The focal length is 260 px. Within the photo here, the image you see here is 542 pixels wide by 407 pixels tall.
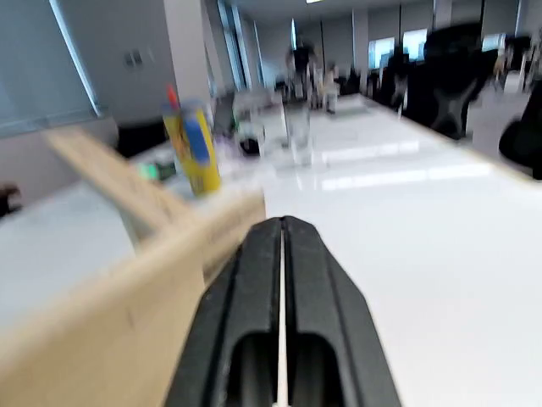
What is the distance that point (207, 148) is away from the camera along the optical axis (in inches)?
21.26

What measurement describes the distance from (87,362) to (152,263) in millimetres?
41

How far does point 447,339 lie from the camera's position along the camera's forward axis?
8.15 inches

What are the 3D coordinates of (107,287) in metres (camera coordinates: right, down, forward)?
(-0.064, 0.028, 0.099)

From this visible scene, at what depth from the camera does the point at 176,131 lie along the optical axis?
1.750 feet

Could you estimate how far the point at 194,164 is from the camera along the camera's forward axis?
56.4 cm

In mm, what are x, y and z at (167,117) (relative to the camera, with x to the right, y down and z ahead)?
(-221, -202, 528)

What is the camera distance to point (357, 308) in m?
0.061

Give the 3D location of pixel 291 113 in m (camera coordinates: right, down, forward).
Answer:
(0.042, -0.253, 0.635)

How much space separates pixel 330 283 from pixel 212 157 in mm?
548

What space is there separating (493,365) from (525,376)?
1.9cm

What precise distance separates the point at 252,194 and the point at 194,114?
436mm

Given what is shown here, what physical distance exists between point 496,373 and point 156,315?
227 mm

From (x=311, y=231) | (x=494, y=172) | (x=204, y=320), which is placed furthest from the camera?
(x=494, y=172)

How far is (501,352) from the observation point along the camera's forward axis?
7.48 inches

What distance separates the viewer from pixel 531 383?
0.545 ft

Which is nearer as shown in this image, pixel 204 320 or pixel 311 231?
pixel 204 320

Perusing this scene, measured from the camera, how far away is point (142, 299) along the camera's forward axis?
0.106 metres

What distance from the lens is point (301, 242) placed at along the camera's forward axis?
0.076 m

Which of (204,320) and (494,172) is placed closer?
(204,320)

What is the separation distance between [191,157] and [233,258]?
1.725ft

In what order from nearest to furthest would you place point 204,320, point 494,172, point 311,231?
point 204,320 < point 311,231 < point 494,172

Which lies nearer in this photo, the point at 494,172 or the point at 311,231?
the point at 311,231
